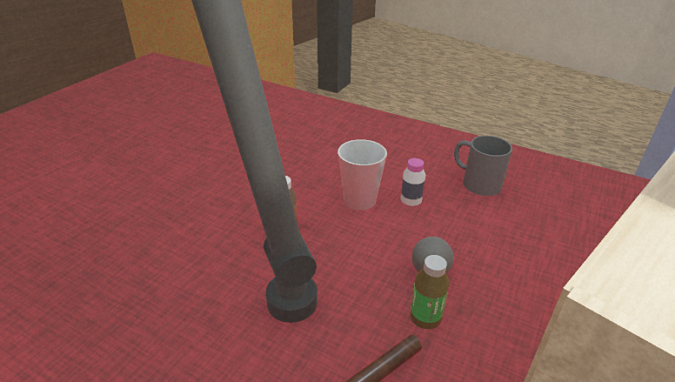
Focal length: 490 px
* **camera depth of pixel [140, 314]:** 73 cm.
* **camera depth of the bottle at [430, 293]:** 67 cm.
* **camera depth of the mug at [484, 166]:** 94 cm.
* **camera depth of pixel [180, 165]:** 105 cm.
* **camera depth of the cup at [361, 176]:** 88 cm.
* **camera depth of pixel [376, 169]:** 88 cm.
